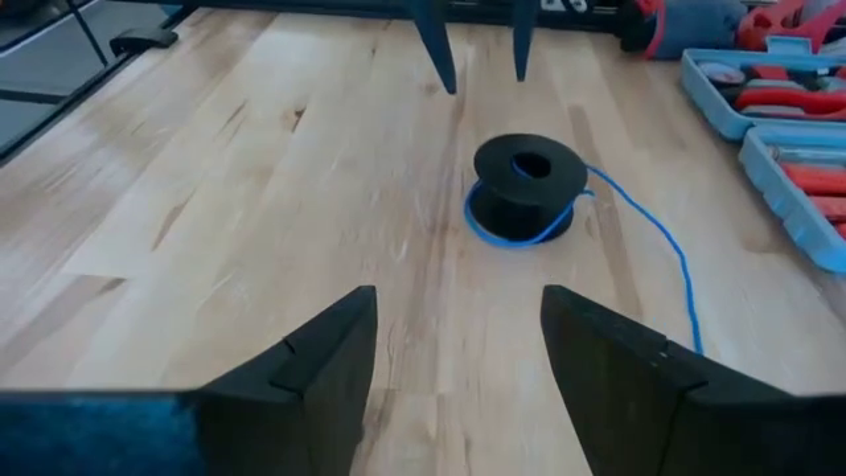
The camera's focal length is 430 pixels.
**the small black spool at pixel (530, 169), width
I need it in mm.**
About 70 millimetres.

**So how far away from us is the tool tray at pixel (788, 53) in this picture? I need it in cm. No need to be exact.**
About 39 centimetres.

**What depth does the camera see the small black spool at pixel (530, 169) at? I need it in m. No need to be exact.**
About 0.27 metres.

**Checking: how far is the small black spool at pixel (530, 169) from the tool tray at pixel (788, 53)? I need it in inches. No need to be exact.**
About 13 inches.

